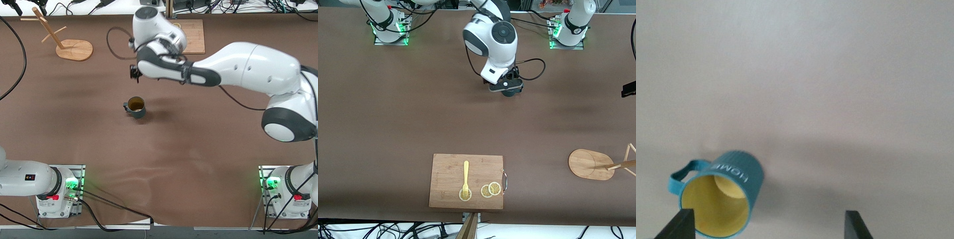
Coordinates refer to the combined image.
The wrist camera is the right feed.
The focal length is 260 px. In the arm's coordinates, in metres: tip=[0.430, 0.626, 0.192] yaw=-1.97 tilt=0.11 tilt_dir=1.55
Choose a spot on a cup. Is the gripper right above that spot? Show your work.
Cup: at (722, 195)
Where the gripper would land: (795, 140)
Gap right in the image ≈ -0.105 m
Gap up in the image ≈ -0.079 m
Image right, in the arm's axes = (cos(yaw), sin(yaw)) = (cos(-1.97), sin(-1.97)) = (-0.389, -0.921)
Image up, in the arm's axes = (-sin(yaw), cos(yaw)) = (0.921, -0.389)
Move = gap right × image right + gap up × image up = -0.105 × (-0.389, -0.921) + (-0.079) × (0.921, -0.389) = (-0.032, 0.127) m
New position = tip + move = (0.430, 0.626) + (-0.032, 0.127) = (0.398, 0.753) m
Distance to move = √((-0.032)² + 0.127²) = 0.131 m
Lined up (within 0.02 m)? 0.131 ≥ 0.02, so no
